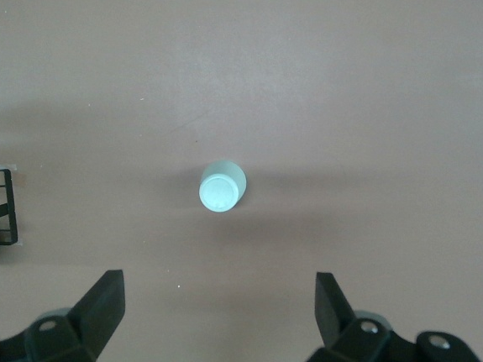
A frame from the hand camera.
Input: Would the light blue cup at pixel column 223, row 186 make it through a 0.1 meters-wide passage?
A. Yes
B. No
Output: A.
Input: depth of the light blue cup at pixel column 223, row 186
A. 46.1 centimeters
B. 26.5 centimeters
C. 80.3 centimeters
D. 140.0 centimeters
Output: A.
